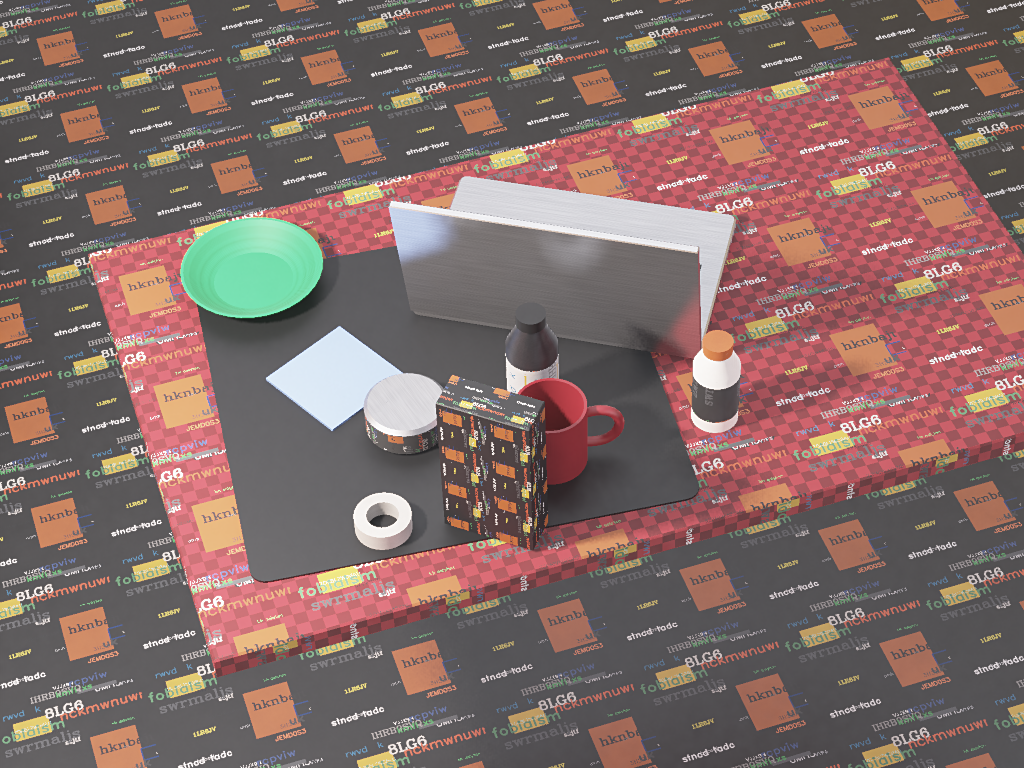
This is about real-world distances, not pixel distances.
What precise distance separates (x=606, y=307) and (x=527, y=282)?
3.30 inches

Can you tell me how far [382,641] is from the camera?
3.193 m

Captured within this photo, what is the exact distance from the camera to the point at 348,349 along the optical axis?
2.533 m

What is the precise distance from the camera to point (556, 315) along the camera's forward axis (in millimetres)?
2502

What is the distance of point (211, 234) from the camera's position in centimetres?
262.7

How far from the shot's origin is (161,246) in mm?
2653

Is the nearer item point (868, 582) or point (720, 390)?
point (720, 390)

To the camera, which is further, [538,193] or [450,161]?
[450,161]

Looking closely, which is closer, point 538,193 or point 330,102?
point 538,193

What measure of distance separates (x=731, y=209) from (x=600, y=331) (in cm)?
25.6

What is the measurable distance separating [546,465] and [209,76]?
183.6cm

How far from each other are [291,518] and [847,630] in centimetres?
104.8

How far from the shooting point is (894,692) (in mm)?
3115

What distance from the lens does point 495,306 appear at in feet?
8.251

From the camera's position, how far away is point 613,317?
8.135ft

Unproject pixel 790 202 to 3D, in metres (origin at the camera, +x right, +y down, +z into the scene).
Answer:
(0.305, -0.199, 2.671)

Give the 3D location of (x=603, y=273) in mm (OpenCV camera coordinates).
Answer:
(90, -109, 2413)
